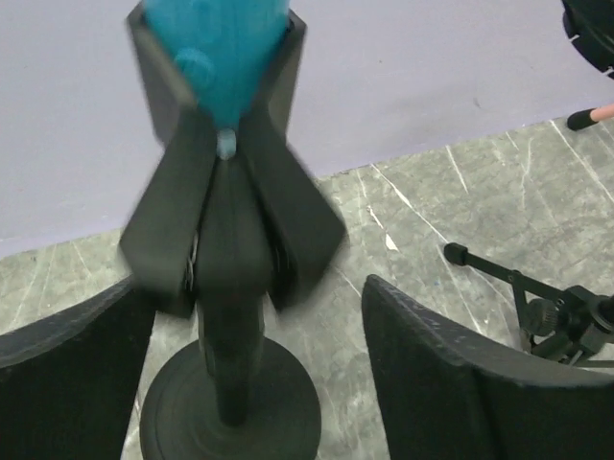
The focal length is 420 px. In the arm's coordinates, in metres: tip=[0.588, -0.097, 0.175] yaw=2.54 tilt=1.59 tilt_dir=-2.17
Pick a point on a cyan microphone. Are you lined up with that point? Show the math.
Cyan microphone: pixel (217, 46)
Spot straight below the gripper: (259, 281)
Error right in the image ≈ -0.011 m
Error up in the image ≈ 0.004 m
Image right, in the arm's axes = (cos(yaw), sin(yaw)) = (cos(2.54), sin(2.54)) = (-0.824, 0.566)
Image up, in the arm's axes = (-sin(yaw), cos(yaw)) = (-0.566, -0.824)
Move = error right × image right + error up × image up = -0.011 × (-0.824, 0.566) + 0.004 × (-0.566, -0.824) = (0.007, -0.010) m
Target = tip + move = (0.588, -0.097) + (0.007, -0.010) = (0.595, -0.107) m
Distance to move = √(0.007² + (-0.010)²) = 0.012 m
Lined up (within 0.02 m)? 0.012 < 0.02, so yes
